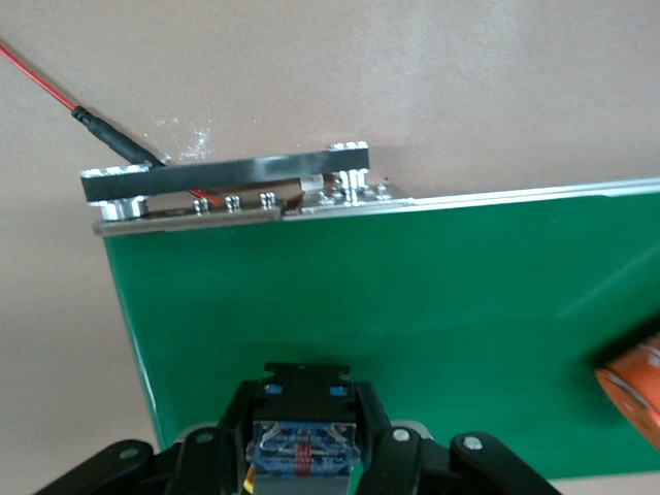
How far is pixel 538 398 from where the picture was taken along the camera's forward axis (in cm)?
19.0

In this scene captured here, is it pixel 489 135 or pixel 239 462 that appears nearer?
pixel 239 462

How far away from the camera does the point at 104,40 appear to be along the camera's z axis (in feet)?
0.675

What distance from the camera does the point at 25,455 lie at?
27.8 cm

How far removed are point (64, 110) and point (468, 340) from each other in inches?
9.48

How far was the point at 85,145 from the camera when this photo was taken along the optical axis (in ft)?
0.723

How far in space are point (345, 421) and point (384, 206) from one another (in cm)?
8.4

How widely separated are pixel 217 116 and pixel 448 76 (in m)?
0.127

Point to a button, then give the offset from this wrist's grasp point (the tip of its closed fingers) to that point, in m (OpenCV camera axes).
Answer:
(242,173), offset (-0.029, -0.096, 0.010)

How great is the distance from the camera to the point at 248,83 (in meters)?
0.213

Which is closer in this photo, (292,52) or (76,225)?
(292,52)

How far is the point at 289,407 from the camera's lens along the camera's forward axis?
5.13 inches

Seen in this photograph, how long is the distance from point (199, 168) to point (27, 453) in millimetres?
260

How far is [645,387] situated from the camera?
0.164m

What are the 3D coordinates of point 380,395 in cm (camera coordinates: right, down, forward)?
(2.2, 6.8, 18.9)

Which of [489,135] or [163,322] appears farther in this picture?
[489,135]

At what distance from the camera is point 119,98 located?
0.701ft

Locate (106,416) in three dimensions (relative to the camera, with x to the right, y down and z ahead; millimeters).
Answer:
(-155, 112, 271)
